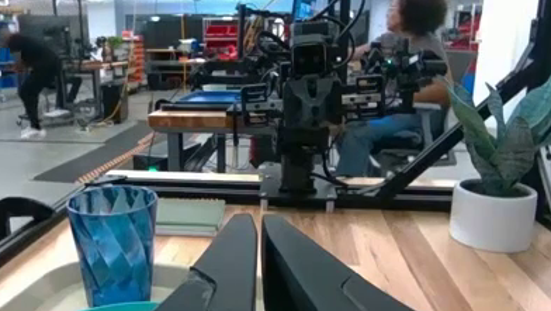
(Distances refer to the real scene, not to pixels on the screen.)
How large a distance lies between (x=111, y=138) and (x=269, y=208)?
452.1 cm

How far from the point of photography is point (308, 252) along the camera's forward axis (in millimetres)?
84

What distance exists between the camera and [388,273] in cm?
55.3

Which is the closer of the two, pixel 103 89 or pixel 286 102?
pixel 286 102

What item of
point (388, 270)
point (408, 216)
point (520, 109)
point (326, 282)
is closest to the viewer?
point (326, 282)

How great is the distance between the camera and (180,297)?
0.215 feet

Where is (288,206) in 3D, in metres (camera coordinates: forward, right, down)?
(0.756, 0.019, 0.083)

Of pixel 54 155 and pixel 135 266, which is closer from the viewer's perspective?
pixel 135 266

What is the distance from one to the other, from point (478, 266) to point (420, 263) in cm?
6.7

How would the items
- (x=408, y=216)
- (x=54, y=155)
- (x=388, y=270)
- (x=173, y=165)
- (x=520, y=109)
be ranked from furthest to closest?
1. (x=54, y=155)
2. (x=173, y=165)
3. (x=408, y=216)
4. (x=520, y=109)
5. (x=388, y=270)

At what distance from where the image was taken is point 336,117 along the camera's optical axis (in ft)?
2.05

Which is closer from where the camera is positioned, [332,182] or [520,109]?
[520,109]

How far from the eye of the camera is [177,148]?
190.1 centimetres

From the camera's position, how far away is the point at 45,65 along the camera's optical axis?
5011mm

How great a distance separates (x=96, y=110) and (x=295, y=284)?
5.75 m

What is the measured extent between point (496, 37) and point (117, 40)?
3.98 metres

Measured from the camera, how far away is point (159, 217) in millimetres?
679

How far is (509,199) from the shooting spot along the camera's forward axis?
604 millimetres

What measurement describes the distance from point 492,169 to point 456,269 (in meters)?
0.15

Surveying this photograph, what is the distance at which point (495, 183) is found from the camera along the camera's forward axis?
0.64 m

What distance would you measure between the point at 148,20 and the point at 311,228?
501.3 centimetres

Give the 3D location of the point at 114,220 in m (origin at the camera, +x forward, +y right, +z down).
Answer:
(0.409, -0.150, 0.060)

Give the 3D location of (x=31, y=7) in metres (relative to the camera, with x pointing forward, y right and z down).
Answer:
(5.070, -2.873, -1.742)
